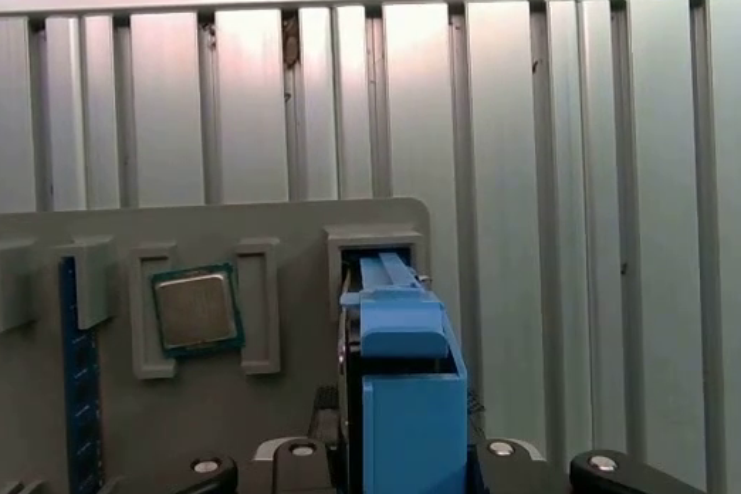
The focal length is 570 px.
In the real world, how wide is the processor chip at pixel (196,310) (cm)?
about 3.6cm
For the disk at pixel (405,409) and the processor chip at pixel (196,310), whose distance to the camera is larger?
the processor chip
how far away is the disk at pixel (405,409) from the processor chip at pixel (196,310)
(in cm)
about 15.9cm
